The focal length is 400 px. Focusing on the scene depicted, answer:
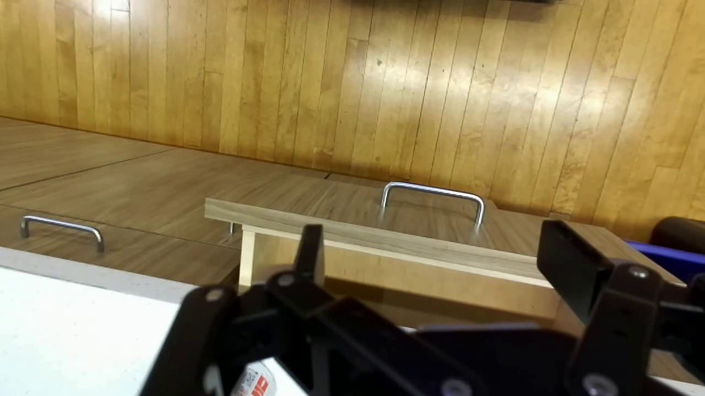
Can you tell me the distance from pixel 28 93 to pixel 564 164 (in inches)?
64.10

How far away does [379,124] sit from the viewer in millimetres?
1149

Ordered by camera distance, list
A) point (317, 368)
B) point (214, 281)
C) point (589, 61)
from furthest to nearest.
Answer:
1. point (589, 61)
2. point (214, 281)
3. point (317, 368)

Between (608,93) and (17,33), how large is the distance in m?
1.719

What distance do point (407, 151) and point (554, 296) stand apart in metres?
0.746

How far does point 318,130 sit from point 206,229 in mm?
630

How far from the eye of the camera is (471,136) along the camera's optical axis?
3.708ft

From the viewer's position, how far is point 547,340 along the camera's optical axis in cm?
9.4

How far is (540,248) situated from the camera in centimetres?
16.2

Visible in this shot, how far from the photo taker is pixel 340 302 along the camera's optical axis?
99 millimetres

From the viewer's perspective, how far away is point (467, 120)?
1.123 metres

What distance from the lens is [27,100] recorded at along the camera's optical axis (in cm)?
127.6

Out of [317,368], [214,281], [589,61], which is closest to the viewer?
[317,368]

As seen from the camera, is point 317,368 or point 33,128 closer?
point 317,368

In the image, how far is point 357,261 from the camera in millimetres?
473

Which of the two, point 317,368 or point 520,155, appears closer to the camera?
point 317,368

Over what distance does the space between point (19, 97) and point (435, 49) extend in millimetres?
1295

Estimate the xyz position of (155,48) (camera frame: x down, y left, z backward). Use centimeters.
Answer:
(-44.0, 58.5, -118.3)

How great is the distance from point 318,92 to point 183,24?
1.428 feet

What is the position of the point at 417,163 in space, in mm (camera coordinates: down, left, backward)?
(-99, -178, -1161)

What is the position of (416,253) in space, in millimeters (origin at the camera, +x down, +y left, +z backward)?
(58, -64, -418)

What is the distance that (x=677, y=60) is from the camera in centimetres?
101.7

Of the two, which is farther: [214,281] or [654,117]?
[654,117]
